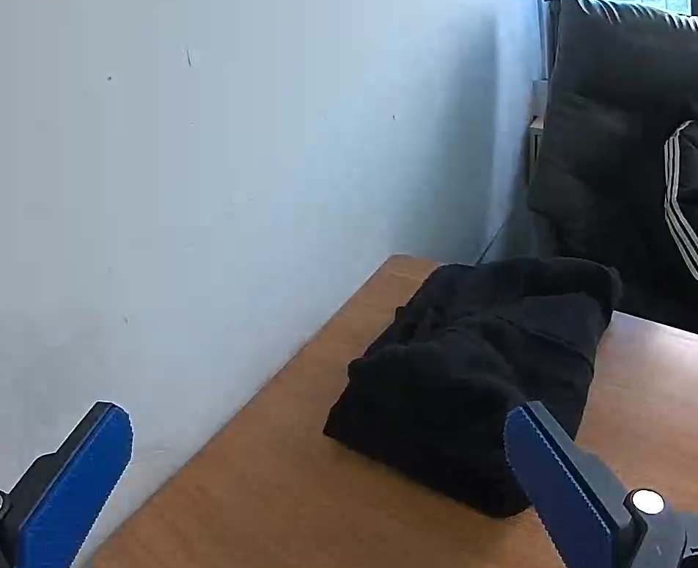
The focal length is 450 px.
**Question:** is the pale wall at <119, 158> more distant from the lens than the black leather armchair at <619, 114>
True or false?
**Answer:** False.

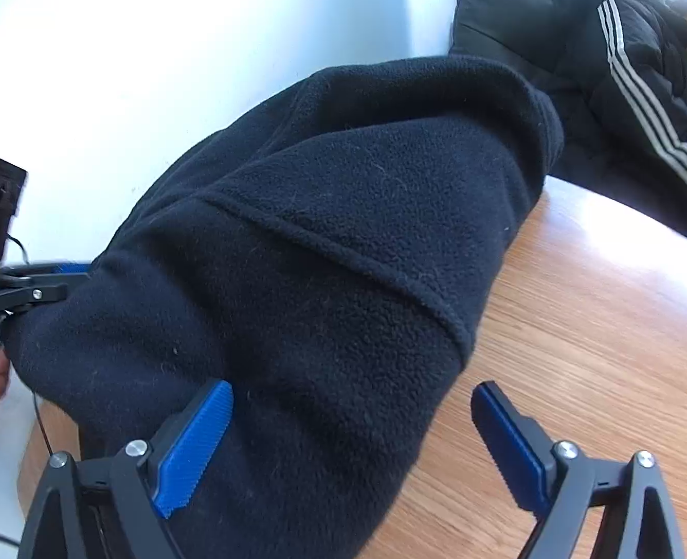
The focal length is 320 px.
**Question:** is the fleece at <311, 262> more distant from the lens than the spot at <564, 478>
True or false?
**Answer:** True.

